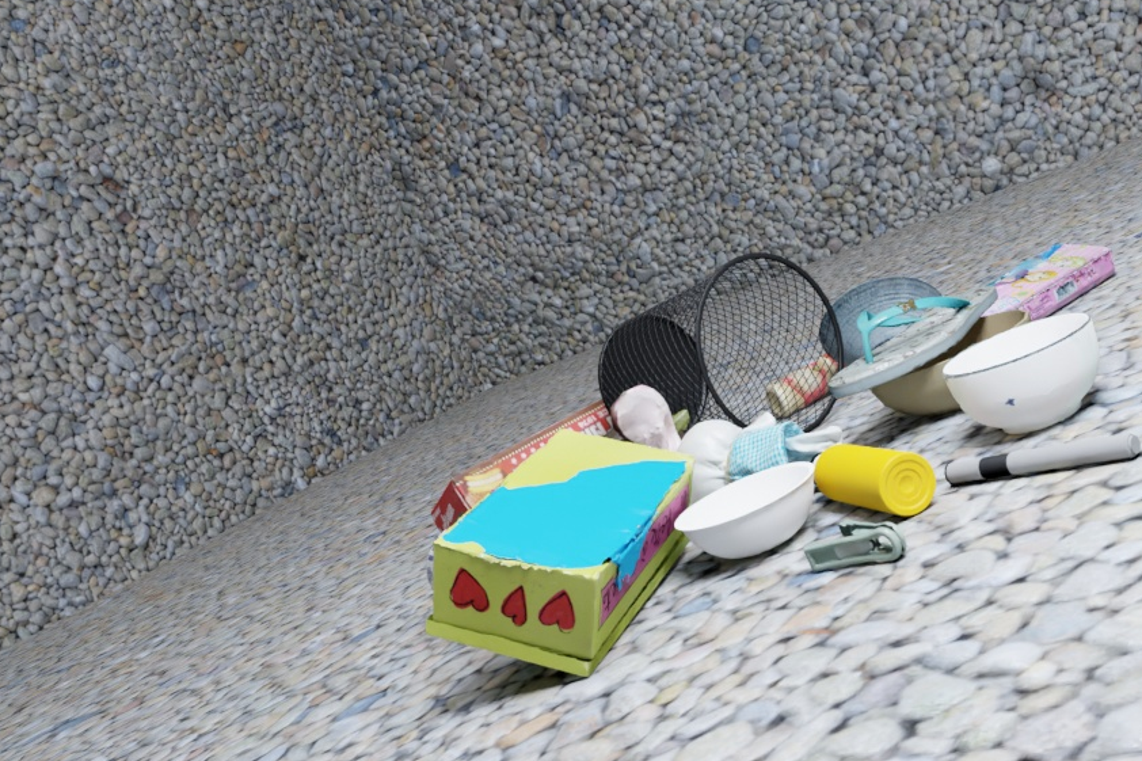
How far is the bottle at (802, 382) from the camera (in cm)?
136.3
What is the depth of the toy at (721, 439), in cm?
103.1
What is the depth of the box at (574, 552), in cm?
88.7
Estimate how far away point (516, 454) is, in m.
1.377
